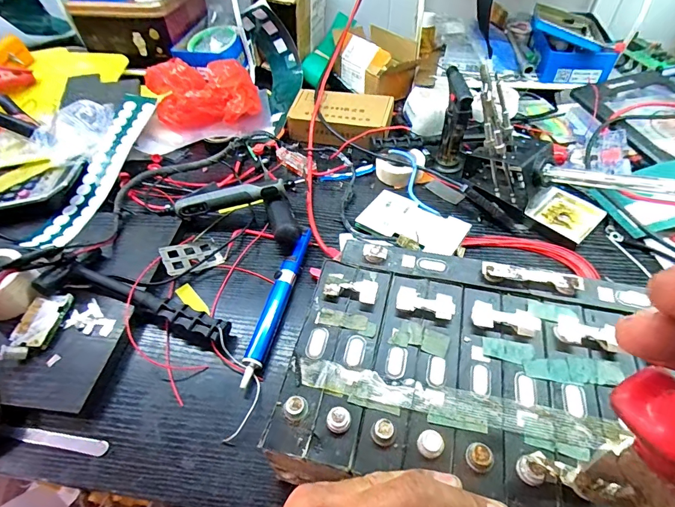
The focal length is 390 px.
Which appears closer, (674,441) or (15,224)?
(674,441)

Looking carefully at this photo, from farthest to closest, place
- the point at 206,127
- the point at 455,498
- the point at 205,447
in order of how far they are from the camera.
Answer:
1. the point at 206,127
2. the point at 205,447
3. the point at 455,498

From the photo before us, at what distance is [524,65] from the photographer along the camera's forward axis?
2.023ft

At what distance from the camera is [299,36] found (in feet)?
2.110

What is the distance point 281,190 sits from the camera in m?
0.471

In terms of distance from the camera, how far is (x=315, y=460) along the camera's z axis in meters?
0.227

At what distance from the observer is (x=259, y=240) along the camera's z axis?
0.480 metres

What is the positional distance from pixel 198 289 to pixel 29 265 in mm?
159

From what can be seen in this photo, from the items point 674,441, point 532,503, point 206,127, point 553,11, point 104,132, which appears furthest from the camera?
point 553,11

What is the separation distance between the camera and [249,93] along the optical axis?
23.69 inches

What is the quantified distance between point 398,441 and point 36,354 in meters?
0.351

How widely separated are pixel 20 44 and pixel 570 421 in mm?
926

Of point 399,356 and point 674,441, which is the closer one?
point 674,441

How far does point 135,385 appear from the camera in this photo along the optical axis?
362 millimetres

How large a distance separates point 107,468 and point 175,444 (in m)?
0.055

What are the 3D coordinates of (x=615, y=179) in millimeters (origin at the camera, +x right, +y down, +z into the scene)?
(287, -76, 401)

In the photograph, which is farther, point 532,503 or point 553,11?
point 553,11

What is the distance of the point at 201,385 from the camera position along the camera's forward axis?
0.361m

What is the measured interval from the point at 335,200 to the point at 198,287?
8.24 inches

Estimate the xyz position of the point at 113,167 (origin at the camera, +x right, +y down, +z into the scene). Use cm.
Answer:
(-30.8, -11.9, 53.3)

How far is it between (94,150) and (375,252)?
438 millimetres

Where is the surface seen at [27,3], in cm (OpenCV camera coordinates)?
(-66.7, -53.8, 83.5)

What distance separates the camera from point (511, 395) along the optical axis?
0.815ft
